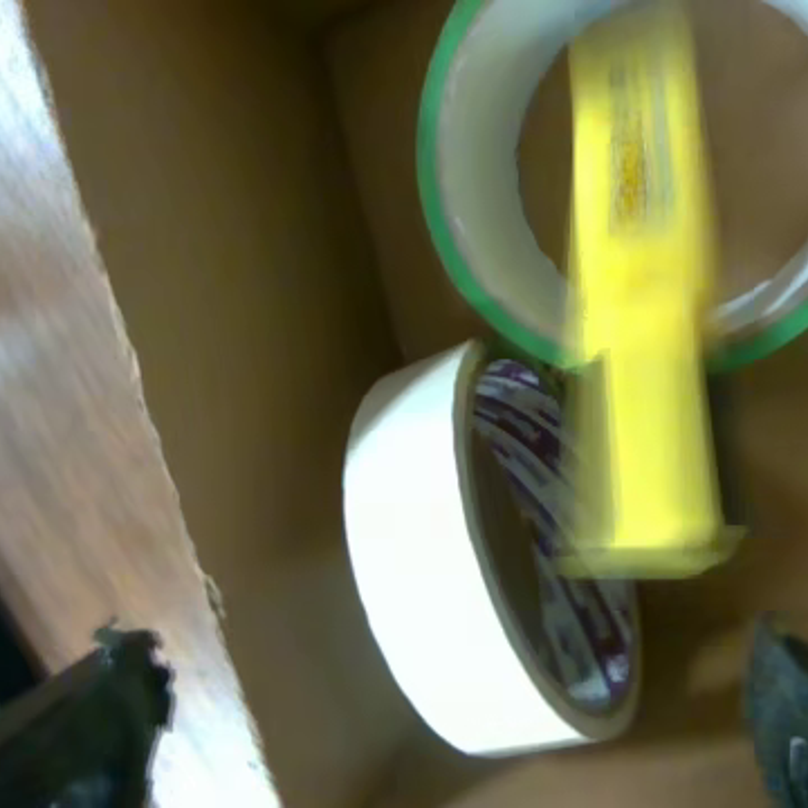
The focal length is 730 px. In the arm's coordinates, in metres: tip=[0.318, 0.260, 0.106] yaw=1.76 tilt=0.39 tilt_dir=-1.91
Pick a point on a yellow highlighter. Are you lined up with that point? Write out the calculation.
Yellow highlighter: at (654, 535)
Going straight down, the gripper lands at: (602, 436)
Error right in the image ~ 0.021 m
Error up in the image ~ 0.009 m (as if seen from straight overhead; perspective puts the point's pixel below the landing spot)
Image right, in the arm's axes = (cos(yaw), sin(yaw)) = (cos(1.76), sin(1.76)) = (-0.188, 0.982)
Image up, in the arm's axes = (-sin(yaw), cos(yaw)) = (-0.982, -0.188)
Move = error right * image right + error up * image up = 0.021 * (-0.188, 0.982) + 0.009 * (-0.982, -0.188) = (-0.013, 0.019) m
New position = tip + move = (0.318, 0.260) + (-0.013, 0.019) = (0.305, 0.279) m
Distance to move = sqrt((-0.013)**2 + 0.019**2) = 0.023 m
Lined up (within 0.02 m)? 0.023 >= 0.02, so no
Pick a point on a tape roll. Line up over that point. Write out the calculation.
Tape roll: at (508, 643)
Going straight down, the gripper lands at: (602, 436)
Error right in the image ~ -0.001 m
Error up in the image ~ -0.012 m
Image right, in the arm's axes = (cos(yaw), sin(yaw)) = (cos(1.76), sin(1.76)) = (-0.188, 0.982)
Image up, in the arm's axes = (-sin(yaw), cos(yaw)) = (-0.982, -0.188)
Move = error right * image right + error up * image up = -0.001 * (-0.188, 0.982) + (-0.012) * (-0.982, -0.188) = (0.012, 0.001) m
New position = tip + move = (0.318, 0.260) + (0.012, 0.001) = (0.330, 0.261) m
Distance to move = sqrt(0.012**2 + 0.001**2) = 0.012 m
Lined up before moving (within 0.02 m)? 0.012 < 0.02, so yes
